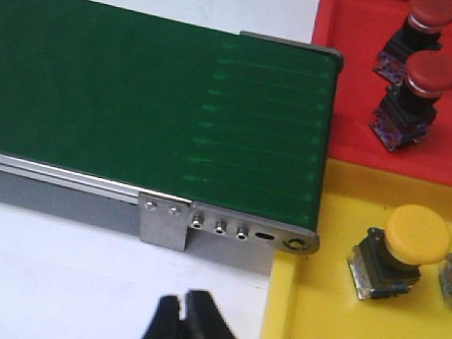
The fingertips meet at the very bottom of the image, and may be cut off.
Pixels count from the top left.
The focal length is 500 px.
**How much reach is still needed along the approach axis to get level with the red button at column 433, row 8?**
0.314 m

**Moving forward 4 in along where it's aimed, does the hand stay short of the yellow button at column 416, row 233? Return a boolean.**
True

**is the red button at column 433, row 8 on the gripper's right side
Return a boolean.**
True

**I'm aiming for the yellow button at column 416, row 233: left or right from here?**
Right

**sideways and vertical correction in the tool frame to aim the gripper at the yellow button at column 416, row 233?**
0.130 m right, 0.051 m down

